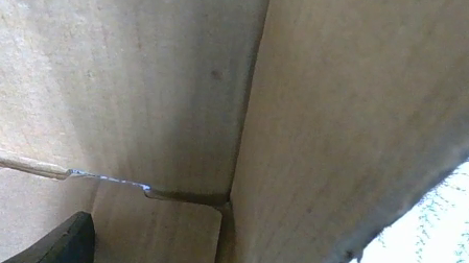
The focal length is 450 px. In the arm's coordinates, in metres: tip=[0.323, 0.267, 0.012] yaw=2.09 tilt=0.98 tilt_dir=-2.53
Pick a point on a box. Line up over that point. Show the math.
Box: at (117, 48)
Going straight down, the gripper lands at: (164, 222)
Error right in the picture ~ -0.002 m
Error up in the picture ~ 0.039 m
Picture right, in the arm's axes = (cos(yaw), sin(yaw)) = (cos(2.09), sin(2.09)) = (-0.496, 0.868)
Picture up, in the arm's axes = (-sin(yaw), cos(yaw)) = (-0.868, -0.496)
Move = error right * picture right + error up * picture up = -0.002 * (-0.496, 0.868) + 0.039 * (-0.868, -0.496) = (-0.033, -0.021) m
Goal = tip + move = (0.323, 0.267) + (-0.033, -0.021) = (0.290, 0.246) m
Length of the move = sqrt((-0.033)**2 + (-0.021)**2) = 0.039 m
Lined up to begin with (within 0.02 m)? 0.039 >= 0.02, so no
